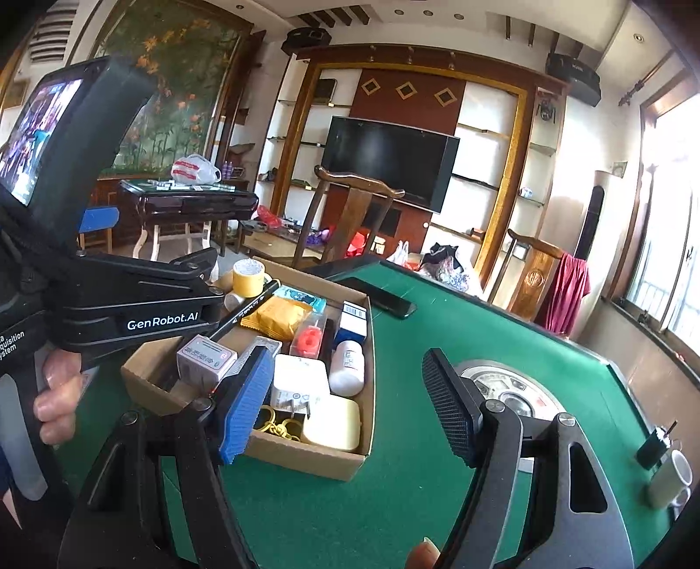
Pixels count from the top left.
How far does the surface at x=295, y=373 lie from the point of view of this shot?
~0.2 metres
i need the depth for the surface at x=390, y=95
~2.0 metres
Who's closer to the camera, the surface at x=367, y=381 or the surface at x=474, y=111?
The surface at x=367, y=381
nearer the camera? the surface at x=242, y=504 or the surface at x=177, y=120
The surface at x=242, y=504
